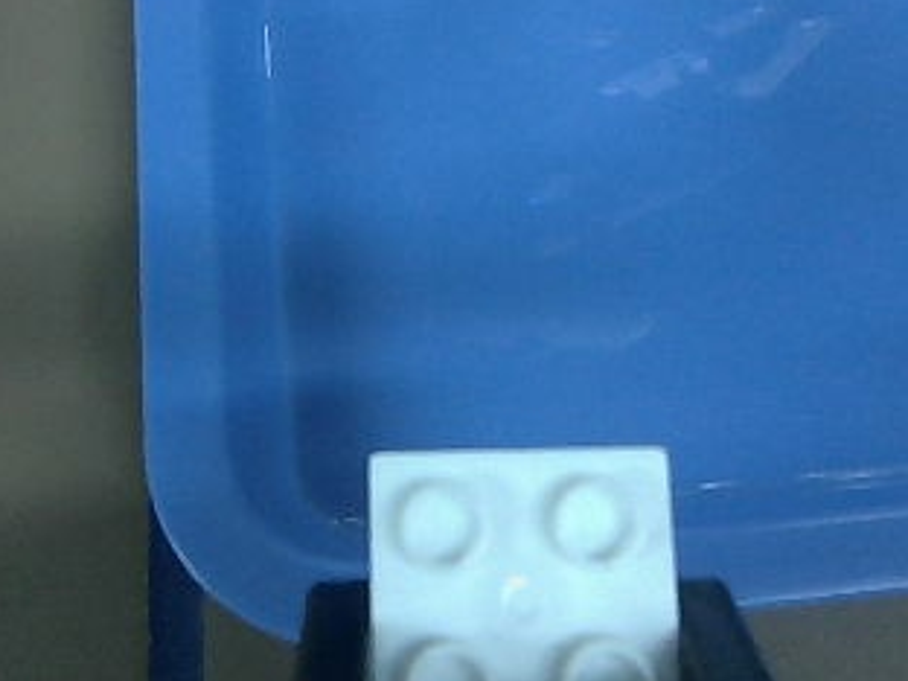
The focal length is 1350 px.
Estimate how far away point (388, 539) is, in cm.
13.5
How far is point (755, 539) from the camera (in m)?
0.221
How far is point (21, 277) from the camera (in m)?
0.279
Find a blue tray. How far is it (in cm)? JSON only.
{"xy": [900, 190], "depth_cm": 28.7}
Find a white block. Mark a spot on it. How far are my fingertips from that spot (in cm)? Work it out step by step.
Where the fingertips would meet: at (517, 663), depth ≈ 16.0 cm
White block: at (525, 566), depth ≈ 13.4 cm
Ahead = object depth - fingertip depth = 13.4 - 16.0 = -2.6 cm
Right of the fingertips ≈ -0.1 cm
Down from the fingertips ≈ -1.9 cm
Straight-line distance = √(ahead² + right² + down²) = √((-2.6)² + (-0.1)² + (-1.9)²) = 3.2 cm
